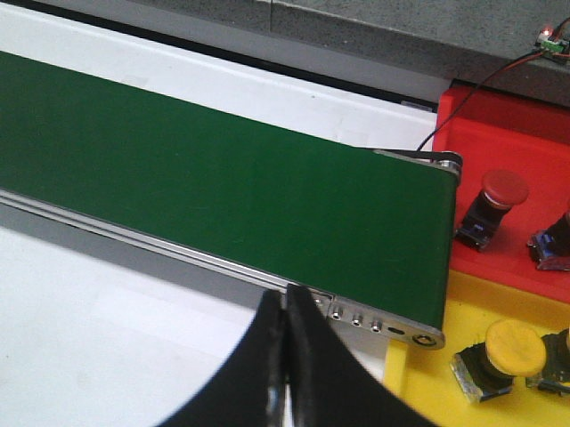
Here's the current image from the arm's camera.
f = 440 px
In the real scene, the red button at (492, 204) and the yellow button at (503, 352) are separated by 134 mm, point to point.
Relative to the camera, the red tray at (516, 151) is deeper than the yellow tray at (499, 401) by 165 mm.
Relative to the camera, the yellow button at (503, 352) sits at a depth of 283 mm.
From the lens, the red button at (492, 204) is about 371 mm away.
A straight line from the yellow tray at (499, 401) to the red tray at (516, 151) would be 285 mm long.
